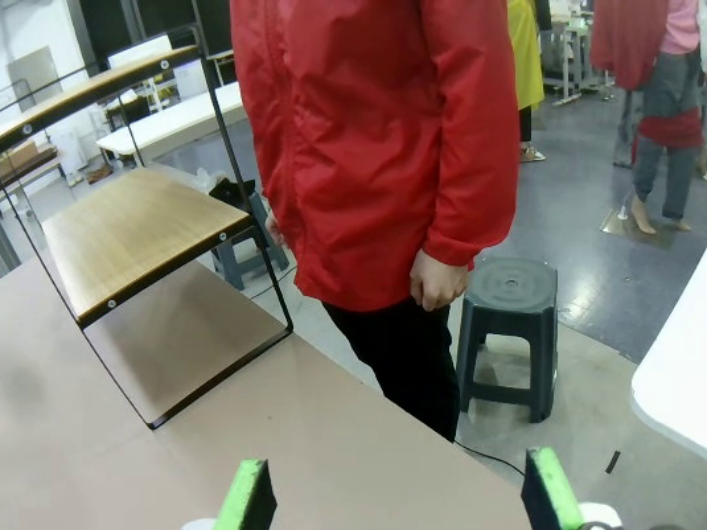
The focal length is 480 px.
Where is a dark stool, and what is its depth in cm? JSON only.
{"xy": [512, 296], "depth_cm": 127.9}
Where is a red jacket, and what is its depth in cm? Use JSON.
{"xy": [379, 102], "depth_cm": 54.0}
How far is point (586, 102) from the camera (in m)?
3.954
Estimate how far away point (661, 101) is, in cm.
170.6
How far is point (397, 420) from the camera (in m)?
0.451
